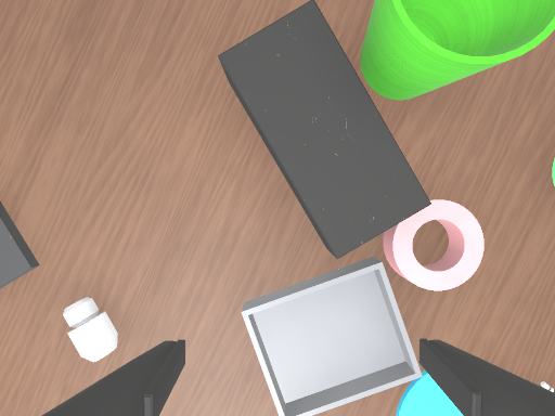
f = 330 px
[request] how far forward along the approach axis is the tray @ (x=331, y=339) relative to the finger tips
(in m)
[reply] 0.105 m
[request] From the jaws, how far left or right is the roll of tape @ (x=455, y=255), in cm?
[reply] 10.5 cm to the right
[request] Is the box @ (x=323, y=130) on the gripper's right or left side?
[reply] Right
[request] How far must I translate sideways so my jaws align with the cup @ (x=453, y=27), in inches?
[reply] 3.8 in to the right
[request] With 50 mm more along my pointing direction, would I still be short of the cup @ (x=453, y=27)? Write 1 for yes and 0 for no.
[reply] 1
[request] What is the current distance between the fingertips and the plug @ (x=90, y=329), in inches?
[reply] 6.0 in
